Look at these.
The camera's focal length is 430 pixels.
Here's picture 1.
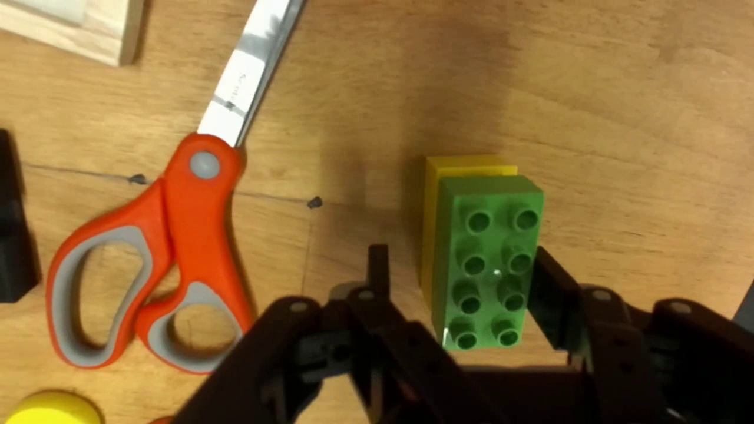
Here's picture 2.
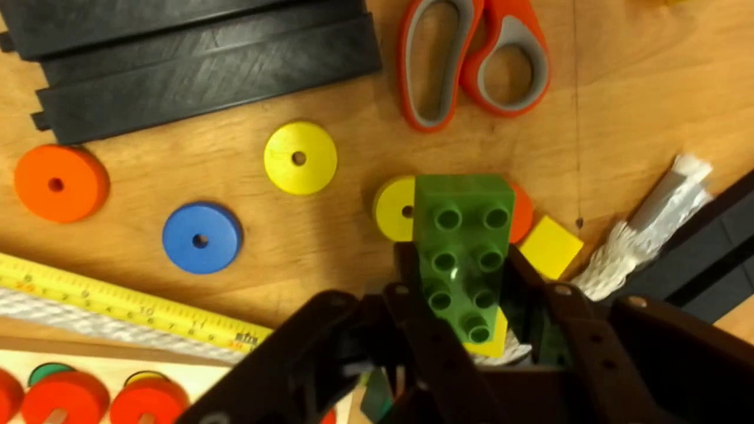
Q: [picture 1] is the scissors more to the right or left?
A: left
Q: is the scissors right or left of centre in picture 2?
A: right
